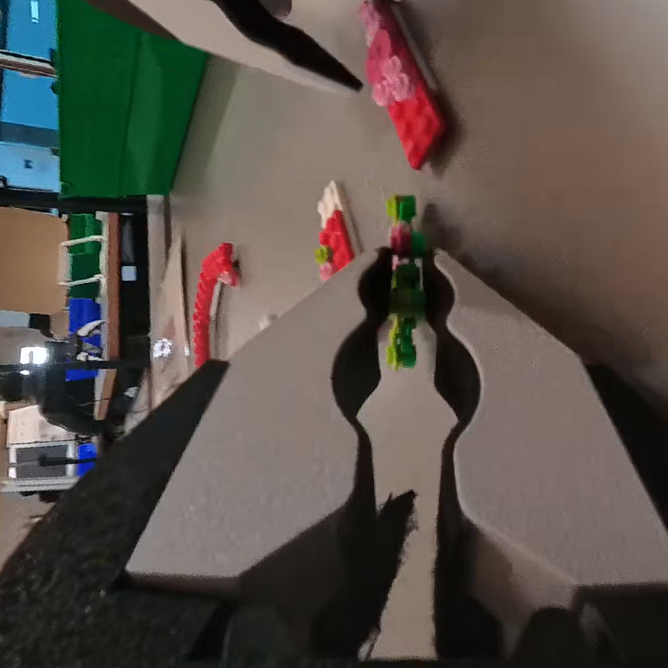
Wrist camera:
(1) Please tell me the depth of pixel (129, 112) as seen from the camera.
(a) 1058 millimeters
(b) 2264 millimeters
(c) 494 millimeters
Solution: (c) 494 millimeters
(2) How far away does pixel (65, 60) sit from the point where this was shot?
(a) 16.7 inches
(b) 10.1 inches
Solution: (a) 16.7 inches
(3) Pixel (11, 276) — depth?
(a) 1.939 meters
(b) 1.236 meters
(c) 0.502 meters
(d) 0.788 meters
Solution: (a) 1.939 meters
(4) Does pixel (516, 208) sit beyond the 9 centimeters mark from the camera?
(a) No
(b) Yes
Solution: (b) Yes
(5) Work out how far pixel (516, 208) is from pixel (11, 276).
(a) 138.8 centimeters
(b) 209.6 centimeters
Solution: (b) 209.6 centimeters
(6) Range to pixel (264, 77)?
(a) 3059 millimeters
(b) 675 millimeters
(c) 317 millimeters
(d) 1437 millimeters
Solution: (c) 317 millimeters
